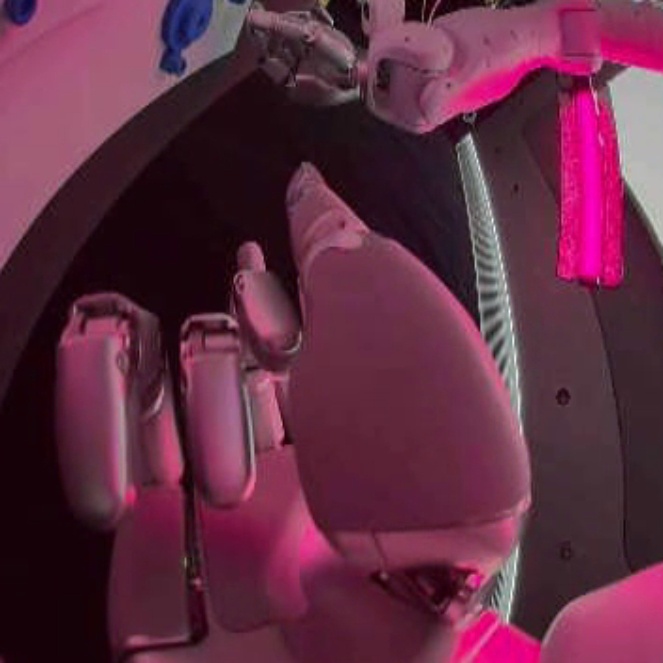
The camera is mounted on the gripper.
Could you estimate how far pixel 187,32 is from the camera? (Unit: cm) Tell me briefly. 13 cm.
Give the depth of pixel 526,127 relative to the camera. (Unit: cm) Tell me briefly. 157 cm or so.
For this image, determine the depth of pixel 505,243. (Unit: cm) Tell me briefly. Close to 153 cm.
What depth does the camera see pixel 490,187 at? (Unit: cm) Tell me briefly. Estimated at 178 cm.
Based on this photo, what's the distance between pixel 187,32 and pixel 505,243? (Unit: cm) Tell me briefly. Just about 199 cm.
